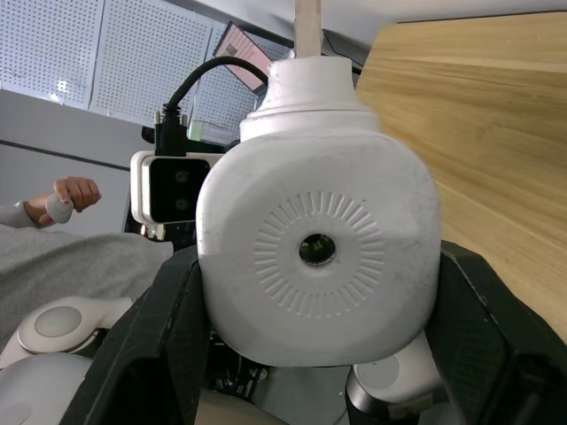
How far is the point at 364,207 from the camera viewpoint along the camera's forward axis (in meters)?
0.076

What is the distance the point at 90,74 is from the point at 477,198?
4.021 ft

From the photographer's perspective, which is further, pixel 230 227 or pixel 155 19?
pixel 155 19

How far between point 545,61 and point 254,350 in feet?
1.299

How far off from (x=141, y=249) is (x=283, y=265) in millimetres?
855

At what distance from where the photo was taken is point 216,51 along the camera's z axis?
41.59 inches

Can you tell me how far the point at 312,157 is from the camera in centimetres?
7.4

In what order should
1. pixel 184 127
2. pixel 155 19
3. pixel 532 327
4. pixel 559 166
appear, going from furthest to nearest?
1. pixel 155 19
2. pixel 559 166
3. pixel 184 127
4. pixel 532 327

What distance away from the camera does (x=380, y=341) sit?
8.2cm

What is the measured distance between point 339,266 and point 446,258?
2.5 centimetres

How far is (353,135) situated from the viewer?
75 mm

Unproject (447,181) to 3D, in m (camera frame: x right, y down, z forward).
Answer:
(0.193, -0.036, 0.400)

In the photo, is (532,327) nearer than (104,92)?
Yes

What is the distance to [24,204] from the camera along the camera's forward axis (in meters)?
0.881

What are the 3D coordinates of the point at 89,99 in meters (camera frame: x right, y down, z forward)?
(-0.670, -0.388, 1.163)

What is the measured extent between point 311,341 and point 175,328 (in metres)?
0.034

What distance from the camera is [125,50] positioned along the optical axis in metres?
1.108

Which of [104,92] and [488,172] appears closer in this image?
[488,172]

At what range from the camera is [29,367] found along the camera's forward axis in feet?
0.803

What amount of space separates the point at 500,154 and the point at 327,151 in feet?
1.145

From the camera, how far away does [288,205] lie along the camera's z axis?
0.076 metres

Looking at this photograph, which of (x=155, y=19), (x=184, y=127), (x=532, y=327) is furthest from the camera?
(x=155, y=19)

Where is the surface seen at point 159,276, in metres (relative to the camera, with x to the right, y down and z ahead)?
(-0.028, 0.014, 0.076)
